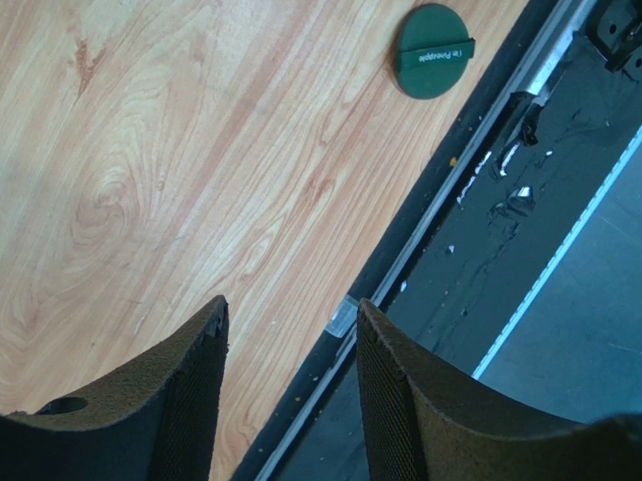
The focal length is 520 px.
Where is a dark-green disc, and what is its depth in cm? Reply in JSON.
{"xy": [435, 46], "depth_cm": 29.1}
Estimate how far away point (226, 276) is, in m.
0.308
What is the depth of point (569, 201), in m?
0.391
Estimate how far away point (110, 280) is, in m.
0.281
